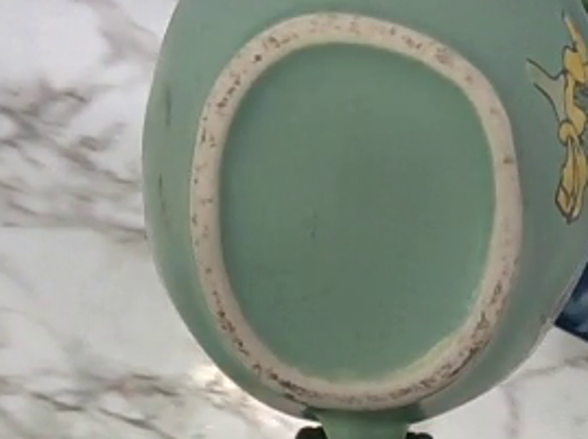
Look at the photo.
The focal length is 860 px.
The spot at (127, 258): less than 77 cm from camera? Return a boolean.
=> True
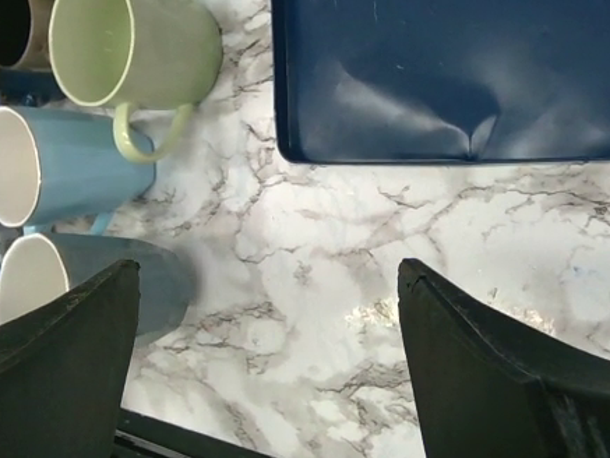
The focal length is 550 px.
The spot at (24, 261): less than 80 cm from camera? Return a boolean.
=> True
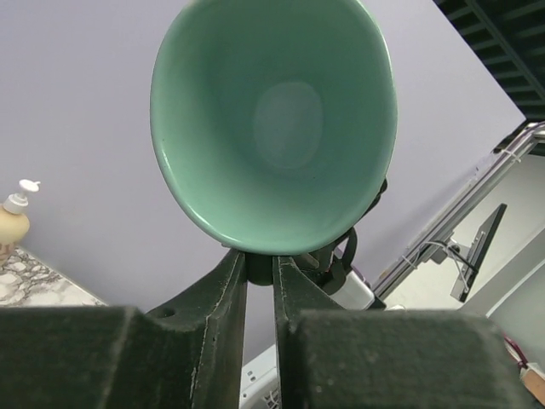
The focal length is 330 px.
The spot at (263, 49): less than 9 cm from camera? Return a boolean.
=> False
